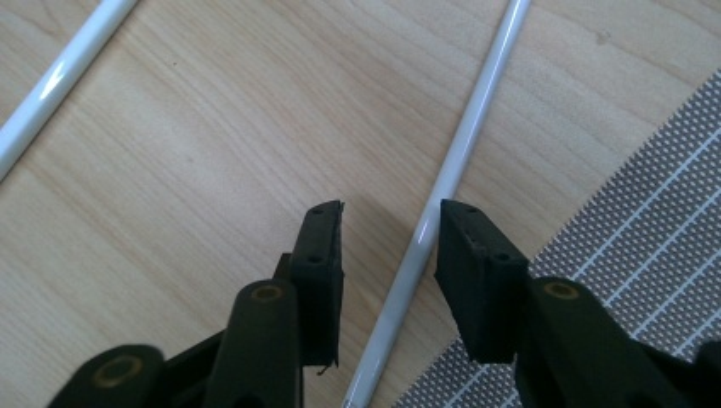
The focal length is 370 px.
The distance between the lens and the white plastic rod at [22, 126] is 121 mm.
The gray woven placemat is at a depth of 112 mm.
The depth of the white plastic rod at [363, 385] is 119 mm.
